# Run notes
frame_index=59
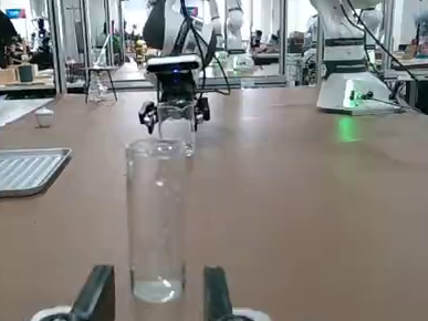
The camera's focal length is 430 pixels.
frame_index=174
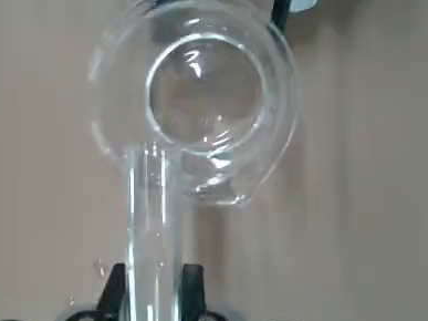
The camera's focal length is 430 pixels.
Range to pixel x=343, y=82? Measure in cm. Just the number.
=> 24.4
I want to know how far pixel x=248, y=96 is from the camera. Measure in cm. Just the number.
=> 24.3
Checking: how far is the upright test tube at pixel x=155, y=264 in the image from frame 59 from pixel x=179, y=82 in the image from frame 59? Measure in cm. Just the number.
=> 78.7
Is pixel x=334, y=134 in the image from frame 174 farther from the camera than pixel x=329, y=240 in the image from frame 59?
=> Nope.
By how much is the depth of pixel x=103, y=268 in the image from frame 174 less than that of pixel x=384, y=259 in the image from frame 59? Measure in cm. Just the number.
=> 16.2
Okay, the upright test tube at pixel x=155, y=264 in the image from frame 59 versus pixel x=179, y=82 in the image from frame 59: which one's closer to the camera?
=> upright test tube at pixel x=155, y=264 in the image from frame 59
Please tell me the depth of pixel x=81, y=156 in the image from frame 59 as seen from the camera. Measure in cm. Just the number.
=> 82.6
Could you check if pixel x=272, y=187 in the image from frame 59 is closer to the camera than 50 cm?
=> Nope.
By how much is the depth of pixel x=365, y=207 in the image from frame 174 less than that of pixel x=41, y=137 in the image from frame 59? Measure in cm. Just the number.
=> 74.0
